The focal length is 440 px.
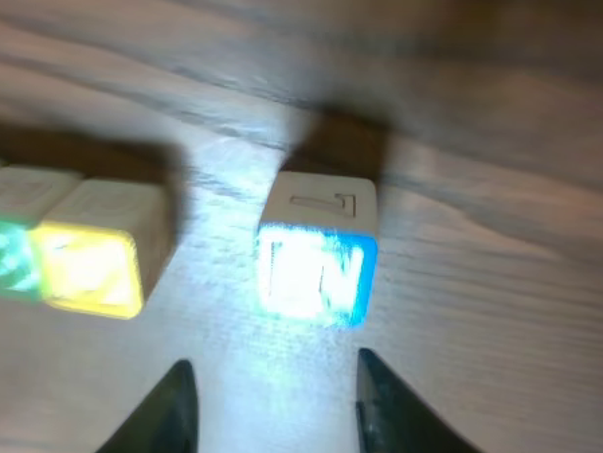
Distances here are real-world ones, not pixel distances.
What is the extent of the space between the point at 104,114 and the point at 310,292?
0.269 ft

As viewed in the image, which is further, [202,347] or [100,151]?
[202,347]

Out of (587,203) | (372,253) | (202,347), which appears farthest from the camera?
(202,347)

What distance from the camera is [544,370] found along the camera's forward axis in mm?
164

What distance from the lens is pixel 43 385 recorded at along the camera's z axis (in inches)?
8.30

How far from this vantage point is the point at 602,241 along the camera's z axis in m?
0.134

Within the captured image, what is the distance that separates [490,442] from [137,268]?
0.165 m

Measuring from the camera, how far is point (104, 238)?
4.55 inches

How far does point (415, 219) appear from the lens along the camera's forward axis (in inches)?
5.39

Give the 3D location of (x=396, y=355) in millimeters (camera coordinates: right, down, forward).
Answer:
(36, 49, 169)

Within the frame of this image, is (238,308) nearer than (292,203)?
No

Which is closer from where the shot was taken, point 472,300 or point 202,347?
point 472,300

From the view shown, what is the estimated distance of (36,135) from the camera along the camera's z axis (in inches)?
5.27

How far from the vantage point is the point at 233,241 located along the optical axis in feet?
0.487

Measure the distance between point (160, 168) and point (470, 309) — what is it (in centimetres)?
11.4

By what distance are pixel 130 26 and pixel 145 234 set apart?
0.058 meters

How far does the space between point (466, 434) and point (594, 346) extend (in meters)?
0.066

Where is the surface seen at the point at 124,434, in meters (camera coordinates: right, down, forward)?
(-0.026, 0.031, 0.062)

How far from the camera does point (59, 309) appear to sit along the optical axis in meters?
0.179

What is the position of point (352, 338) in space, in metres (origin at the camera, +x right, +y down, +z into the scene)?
(0.019, 0.042, 0.167)

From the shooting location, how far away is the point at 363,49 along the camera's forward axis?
11.2 cm

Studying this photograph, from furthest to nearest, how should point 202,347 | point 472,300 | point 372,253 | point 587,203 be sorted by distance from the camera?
point 202,347
point 472,300
point 587,203
point 372,253

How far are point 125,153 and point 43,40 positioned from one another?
3.8cm
